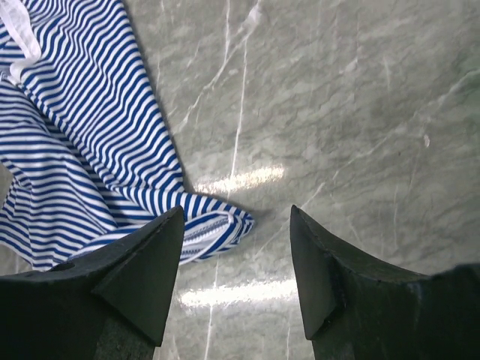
Figure out whether the striped cloth @ <87, 150> lies left or right of the hand. Format: JSON
Answer:
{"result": "left"}
Ignoring left-right and up-down, how far ahead of the fingers along the gripper's pointing direction is the striped cloth @ <87, 150> (cm)? Format: JSON
Answer:
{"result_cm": 15.4}
